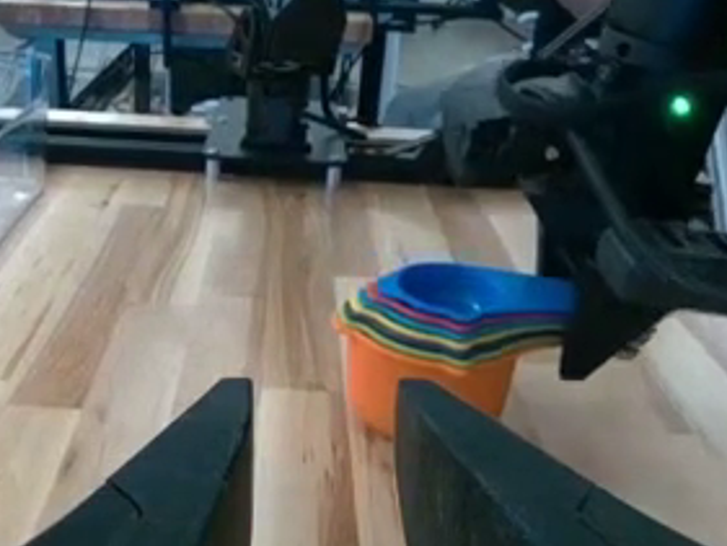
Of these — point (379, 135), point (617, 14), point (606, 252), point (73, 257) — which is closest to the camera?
point (606, 252)

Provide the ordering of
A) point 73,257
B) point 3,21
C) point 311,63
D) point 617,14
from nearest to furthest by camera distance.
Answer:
point 617,14 < point 73,257 < point 311,63 < point 3,21

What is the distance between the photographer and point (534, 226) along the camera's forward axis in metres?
0.698

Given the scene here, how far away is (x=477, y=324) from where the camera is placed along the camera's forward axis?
1.196ft

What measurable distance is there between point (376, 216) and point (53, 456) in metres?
0.374

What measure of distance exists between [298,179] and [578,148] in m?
0.430

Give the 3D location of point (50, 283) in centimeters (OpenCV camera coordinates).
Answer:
(-20.3, 0.7, 52.1)

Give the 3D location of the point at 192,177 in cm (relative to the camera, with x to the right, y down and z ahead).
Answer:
(-15.2, -8.5, 73.0)

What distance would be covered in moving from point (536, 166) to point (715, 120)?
70mm

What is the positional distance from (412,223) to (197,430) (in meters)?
0.599

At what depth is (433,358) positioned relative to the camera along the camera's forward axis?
36.0 cm

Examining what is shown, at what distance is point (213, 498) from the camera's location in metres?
0.071

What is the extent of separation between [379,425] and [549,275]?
0.111 metres

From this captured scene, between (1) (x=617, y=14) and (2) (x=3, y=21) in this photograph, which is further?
(2) (x=3, y=21)

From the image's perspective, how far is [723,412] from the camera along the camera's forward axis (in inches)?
18.48

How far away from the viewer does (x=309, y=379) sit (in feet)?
1.487

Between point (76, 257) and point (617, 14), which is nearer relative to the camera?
point (617, 14)

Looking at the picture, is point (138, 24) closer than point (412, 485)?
No

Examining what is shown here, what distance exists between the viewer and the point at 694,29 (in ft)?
1.089

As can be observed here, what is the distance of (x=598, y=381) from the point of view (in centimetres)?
48.3

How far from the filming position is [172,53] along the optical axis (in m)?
1.717

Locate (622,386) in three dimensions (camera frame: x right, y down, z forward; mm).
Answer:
(140, 63, 481)

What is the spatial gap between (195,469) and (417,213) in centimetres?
63.0
